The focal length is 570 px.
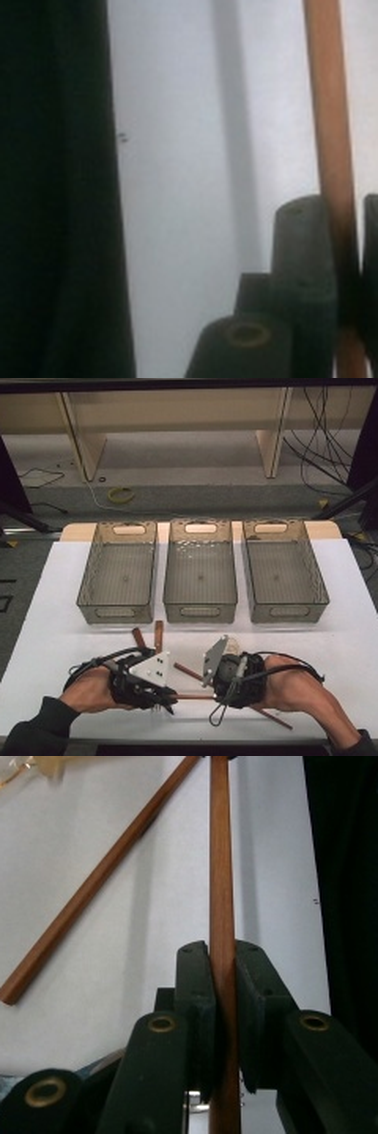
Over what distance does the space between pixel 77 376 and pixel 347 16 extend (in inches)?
5.66

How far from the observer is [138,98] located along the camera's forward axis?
6.67 inches

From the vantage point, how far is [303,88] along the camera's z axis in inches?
6.39

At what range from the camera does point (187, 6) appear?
0.553 ft

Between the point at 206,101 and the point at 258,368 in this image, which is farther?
the point at 206,101

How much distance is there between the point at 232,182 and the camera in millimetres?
164

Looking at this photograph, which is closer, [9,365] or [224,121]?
[224,121]

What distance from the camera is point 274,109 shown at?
0.163m

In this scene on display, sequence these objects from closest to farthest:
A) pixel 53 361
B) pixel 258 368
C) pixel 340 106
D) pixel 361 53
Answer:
pixel 258 368, pixel 340 106, pixel 361 53, pixel 53 361

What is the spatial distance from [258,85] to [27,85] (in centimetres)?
8.8

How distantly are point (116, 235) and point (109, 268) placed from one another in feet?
0.038

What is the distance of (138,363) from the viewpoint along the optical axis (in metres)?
0.166

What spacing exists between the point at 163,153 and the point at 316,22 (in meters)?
0.090

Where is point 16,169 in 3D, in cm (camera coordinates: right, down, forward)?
(-5.7, -0.7, 20.8)

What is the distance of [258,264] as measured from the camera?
161mm

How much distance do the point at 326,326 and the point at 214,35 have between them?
0.115 m

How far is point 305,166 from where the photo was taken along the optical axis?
0.529ft

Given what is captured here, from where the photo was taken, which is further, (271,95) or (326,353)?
(271,95)

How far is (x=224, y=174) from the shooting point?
165mm

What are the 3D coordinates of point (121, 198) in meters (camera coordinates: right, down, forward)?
(-0.018, 0.003, 0.169)

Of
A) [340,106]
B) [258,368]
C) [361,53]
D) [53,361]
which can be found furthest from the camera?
[53,361]

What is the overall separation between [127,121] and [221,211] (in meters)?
0.037

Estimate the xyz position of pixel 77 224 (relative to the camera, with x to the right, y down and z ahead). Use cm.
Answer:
(-3.6, 1.2, 20.0)
